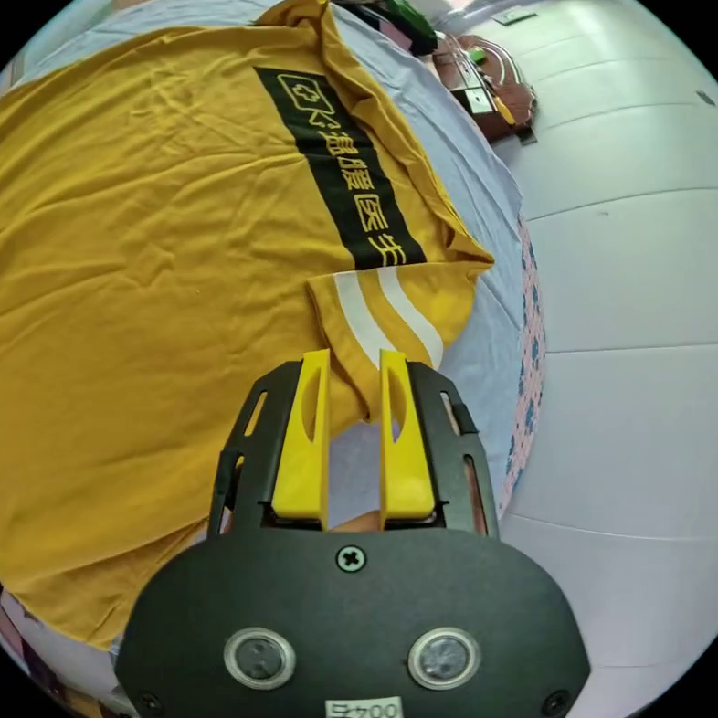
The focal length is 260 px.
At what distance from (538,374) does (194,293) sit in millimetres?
810

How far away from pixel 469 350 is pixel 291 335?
0.273 meters

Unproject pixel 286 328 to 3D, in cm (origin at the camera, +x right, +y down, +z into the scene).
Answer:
(-5.6, -2.4, 19.1)

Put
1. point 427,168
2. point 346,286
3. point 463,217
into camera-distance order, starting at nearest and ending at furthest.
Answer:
point 346,286 → point 427,168 → point 463,217

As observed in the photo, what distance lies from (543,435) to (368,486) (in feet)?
2.596

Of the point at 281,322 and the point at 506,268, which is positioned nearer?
the point at 281,322

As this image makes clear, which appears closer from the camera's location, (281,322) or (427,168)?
(281,322)

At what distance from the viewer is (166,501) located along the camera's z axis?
11.9 centimetres

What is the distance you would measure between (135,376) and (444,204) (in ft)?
1.309

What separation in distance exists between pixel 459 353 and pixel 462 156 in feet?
1.524

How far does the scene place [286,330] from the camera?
0.191m

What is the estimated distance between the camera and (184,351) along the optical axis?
0.472 feet

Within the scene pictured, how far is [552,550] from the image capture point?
567mm

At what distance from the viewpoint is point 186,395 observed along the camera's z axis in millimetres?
143

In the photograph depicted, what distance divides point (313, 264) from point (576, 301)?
933 mm

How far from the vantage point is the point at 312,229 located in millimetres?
209

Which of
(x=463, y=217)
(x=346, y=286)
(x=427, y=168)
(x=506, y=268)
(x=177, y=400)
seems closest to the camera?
(x=177, y=400)

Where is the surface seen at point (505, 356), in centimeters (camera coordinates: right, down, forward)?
(29.0, -0.6, 45.8)

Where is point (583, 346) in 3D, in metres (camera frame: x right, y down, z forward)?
(0.746, -0.048, 0.655)

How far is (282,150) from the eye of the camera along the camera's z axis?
0.192 m

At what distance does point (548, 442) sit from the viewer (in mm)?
694

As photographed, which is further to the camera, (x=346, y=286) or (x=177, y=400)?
(x=346, y=286)

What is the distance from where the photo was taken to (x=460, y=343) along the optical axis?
0.347 m
